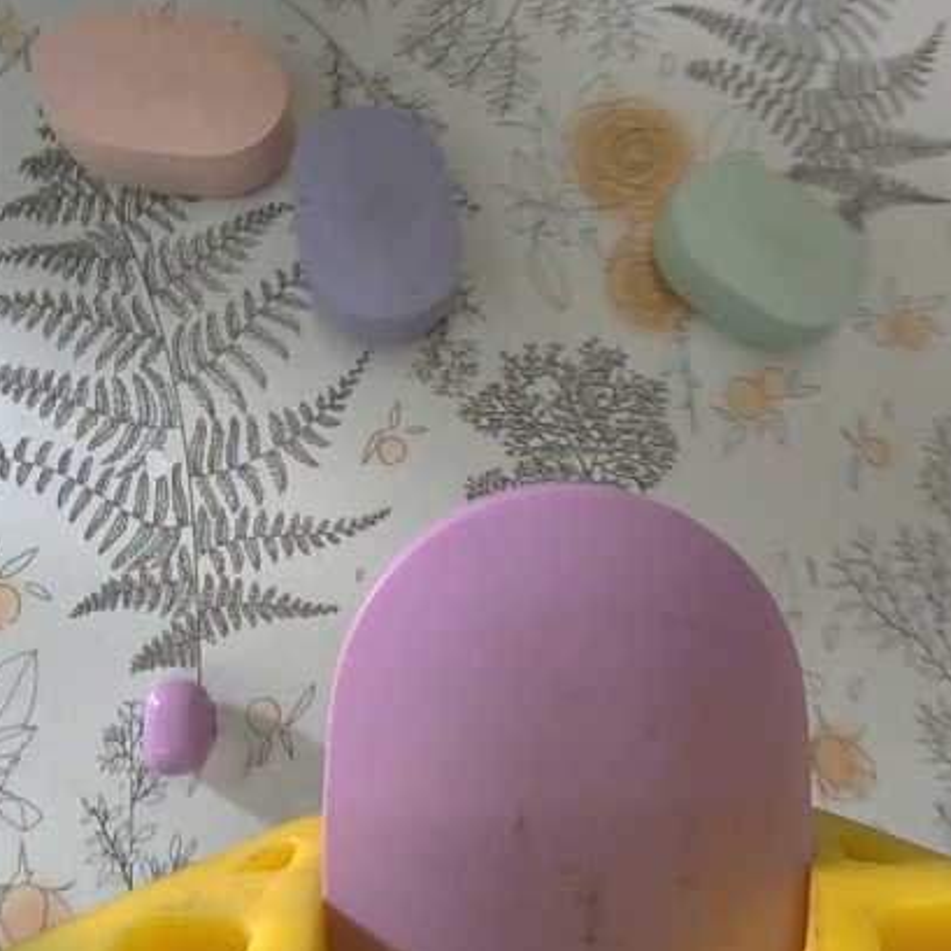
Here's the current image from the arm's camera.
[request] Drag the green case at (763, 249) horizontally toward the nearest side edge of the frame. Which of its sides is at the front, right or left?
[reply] right
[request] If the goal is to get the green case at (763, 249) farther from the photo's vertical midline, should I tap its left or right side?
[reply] left
